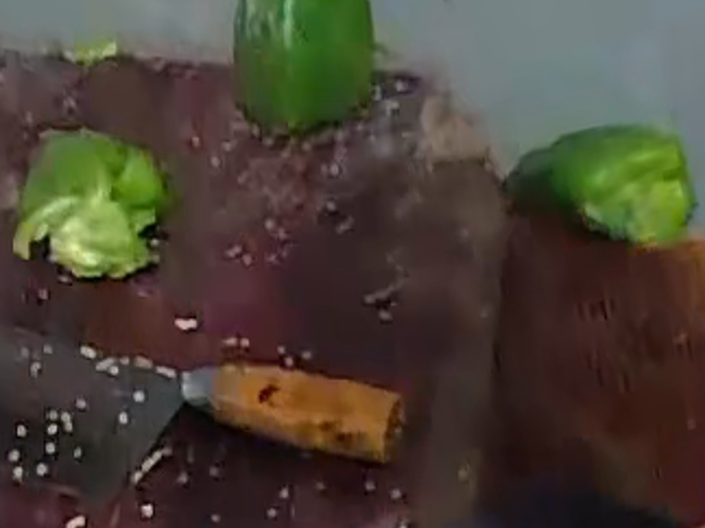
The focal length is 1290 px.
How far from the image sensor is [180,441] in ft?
1.84

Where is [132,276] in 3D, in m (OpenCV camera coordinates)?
(-0.109, 0.006, 0.632)

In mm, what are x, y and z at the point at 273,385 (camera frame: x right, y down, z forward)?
(-34, 52, 555)

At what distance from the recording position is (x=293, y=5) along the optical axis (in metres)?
0.70

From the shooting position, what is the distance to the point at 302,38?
744 millimetres

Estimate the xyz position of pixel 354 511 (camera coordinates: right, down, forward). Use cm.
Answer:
(0.1, 10.4, 54.3)

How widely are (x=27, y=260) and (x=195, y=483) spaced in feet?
0.52

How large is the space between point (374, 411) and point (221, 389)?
68 millimetres

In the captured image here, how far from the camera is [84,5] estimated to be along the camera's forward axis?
32.77 inches

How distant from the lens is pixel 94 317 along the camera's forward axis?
0.64 meters

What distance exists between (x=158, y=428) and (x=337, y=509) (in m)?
0.09

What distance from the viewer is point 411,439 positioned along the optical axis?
559 millimetres

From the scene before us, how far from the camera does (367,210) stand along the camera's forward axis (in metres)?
0.70

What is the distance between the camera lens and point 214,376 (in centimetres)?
56.6

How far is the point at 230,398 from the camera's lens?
0.56 m
